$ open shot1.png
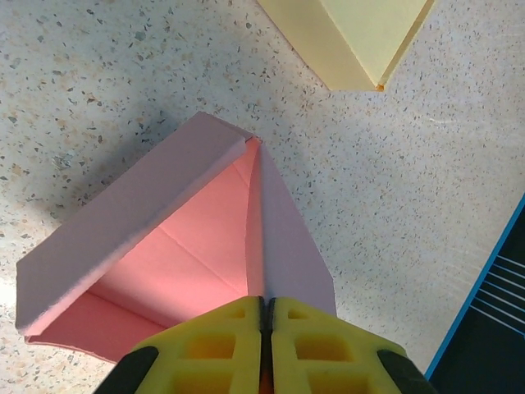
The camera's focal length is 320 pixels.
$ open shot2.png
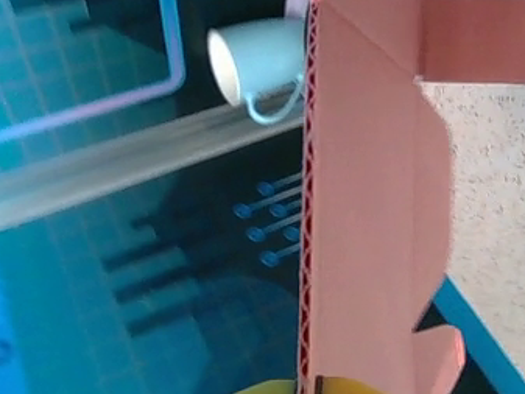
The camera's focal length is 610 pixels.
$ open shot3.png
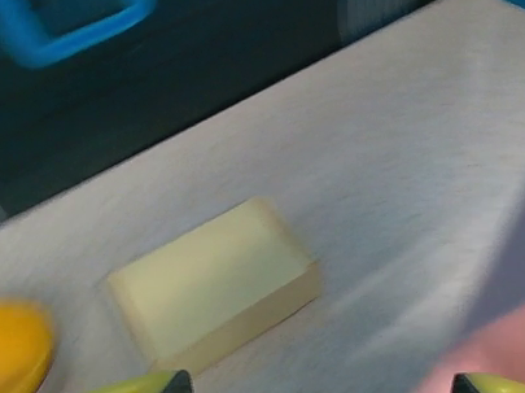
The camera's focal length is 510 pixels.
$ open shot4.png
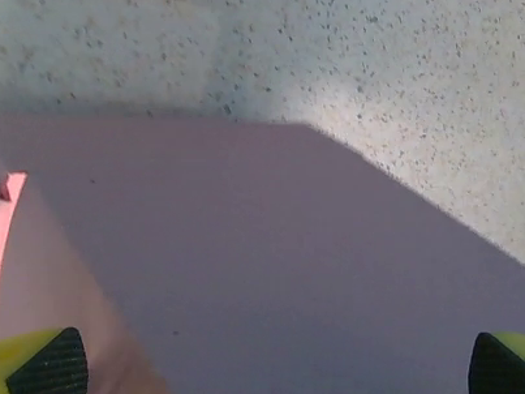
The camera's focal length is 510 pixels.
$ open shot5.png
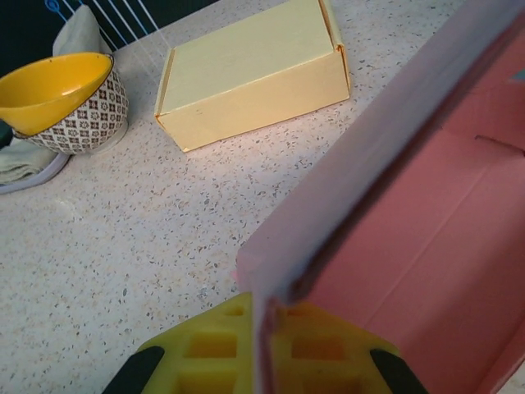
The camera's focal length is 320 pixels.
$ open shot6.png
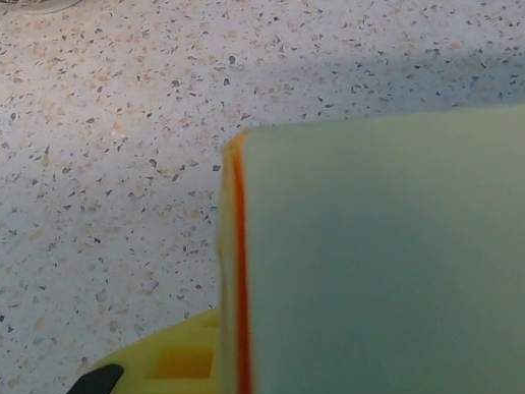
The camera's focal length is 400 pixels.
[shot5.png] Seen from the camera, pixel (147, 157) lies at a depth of 12in.
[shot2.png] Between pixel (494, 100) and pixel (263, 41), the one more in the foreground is pixel (494, 100).
